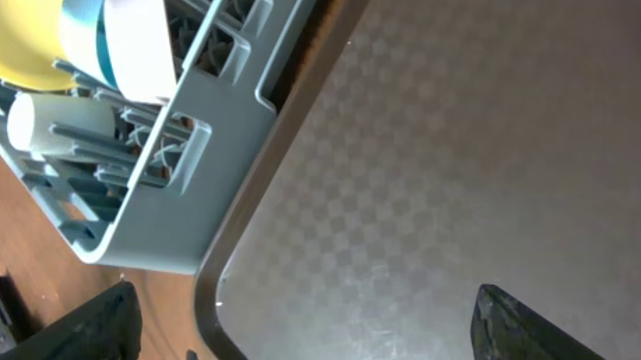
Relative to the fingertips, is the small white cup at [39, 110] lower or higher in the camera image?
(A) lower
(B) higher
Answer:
(B)
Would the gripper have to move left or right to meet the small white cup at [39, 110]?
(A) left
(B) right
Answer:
(A)
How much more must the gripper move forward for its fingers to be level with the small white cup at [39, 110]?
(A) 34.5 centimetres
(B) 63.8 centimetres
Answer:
(A)
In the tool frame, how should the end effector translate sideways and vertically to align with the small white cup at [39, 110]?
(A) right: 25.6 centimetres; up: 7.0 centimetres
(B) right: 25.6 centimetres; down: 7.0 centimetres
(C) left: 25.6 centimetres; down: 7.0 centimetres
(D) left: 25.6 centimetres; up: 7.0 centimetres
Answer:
(C)
